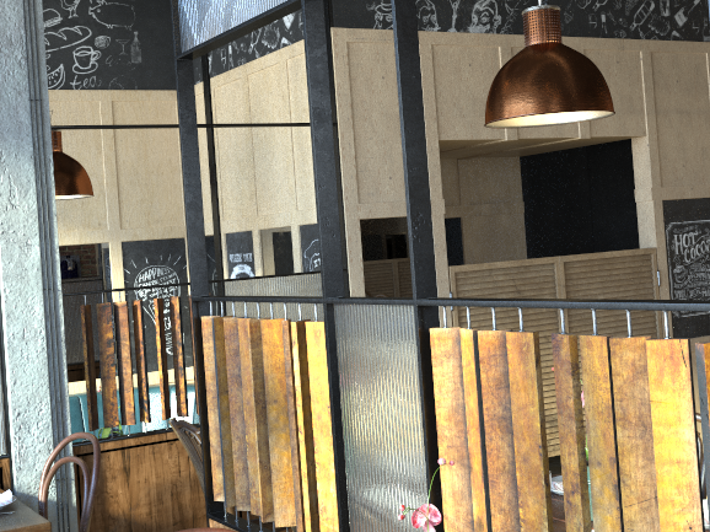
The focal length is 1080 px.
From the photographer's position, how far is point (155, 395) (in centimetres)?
596

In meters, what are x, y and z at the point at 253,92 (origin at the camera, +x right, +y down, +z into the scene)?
(-0.53, -0.90, 5.61)

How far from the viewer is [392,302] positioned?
6.95 ft

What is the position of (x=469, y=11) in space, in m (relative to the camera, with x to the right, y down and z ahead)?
(0.56, -1.25, 5.33)

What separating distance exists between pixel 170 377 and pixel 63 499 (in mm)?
2156

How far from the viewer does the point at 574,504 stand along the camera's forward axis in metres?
1.75

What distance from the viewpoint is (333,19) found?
193 inches

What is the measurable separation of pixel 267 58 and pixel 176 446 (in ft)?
6.76

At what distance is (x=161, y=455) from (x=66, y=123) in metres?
2.39

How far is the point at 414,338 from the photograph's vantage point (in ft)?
6.87

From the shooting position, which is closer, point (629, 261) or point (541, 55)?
point (541, 55)

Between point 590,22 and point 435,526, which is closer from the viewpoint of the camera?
point 435,526

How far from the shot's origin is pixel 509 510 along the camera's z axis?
190cm

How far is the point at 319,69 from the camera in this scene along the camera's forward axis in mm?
2345

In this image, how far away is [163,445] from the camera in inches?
175

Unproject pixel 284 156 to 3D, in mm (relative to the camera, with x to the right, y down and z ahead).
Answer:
(-354, -546, 5371)

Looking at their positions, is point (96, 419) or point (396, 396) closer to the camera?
point (396, 396)

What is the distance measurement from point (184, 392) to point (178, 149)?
89.9 inches

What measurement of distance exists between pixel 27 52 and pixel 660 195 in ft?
11.4

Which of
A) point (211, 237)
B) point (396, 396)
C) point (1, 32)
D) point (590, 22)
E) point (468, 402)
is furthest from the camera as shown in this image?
point (211, 237)

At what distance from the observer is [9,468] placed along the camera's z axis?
411cm

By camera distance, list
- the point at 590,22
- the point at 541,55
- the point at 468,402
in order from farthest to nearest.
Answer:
the point at 590,22 → the point at 541,55 → the point at 468,402

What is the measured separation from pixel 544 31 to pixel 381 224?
2.05m
